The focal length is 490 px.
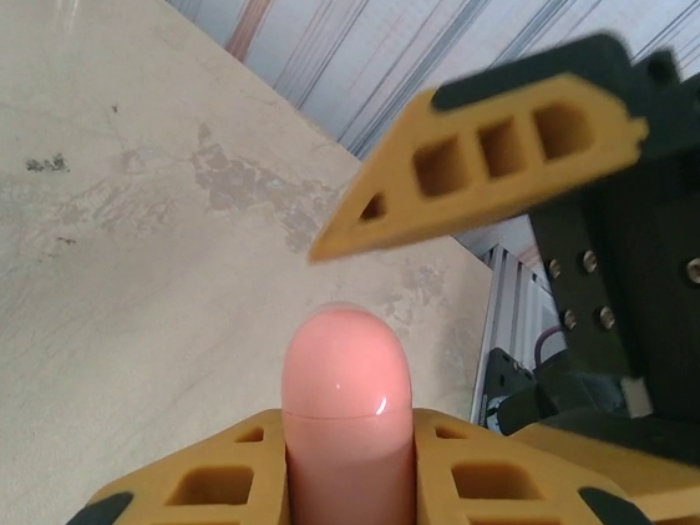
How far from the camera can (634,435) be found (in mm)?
116

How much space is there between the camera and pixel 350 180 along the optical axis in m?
0.60

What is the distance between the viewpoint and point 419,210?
0.304ft

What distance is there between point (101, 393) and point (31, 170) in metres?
0.19

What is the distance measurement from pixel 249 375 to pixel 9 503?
0.16m

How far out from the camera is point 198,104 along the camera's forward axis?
52.5cm

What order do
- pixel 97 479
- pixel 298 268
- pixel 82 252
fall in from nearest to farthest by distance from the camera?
pixel 97 479, pixel 82 252, pixel 298 268

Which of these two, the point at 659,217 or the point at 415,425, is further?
the point at 659,217

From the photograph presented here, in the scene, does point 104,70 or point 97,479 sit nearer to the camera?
point 97,479

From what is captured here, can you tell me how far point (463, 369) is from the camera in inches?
20.42

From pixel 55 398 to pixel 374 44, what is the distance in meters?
0.54

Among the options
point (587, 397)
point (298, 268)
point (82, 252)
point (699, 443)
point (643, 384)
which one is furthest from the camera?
point (298, 268)

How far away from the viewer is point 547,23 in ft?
1.81

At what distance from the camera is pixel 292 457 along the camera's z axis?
7.3cm

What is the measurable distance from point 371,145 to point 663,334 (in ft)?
2.02

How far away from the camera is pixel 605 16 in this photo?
53.3 cm

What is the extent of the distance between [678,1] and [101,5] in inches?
24.57

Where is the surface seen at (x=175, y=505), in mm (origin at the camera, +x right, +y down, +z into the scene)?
(-23, 32, 63)

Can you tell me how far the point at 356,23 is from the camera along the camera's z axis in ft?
2.02

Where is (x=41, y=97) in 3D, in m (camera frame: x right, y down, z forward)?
(-0.266, -0.142, 0.410)

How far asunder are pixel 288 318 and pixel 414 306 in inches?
6.44

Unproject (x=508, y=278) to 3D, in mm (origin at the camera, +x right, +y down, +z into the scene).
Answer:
(224, 23, 686)

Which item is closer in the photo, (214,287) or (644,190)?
(644,190)
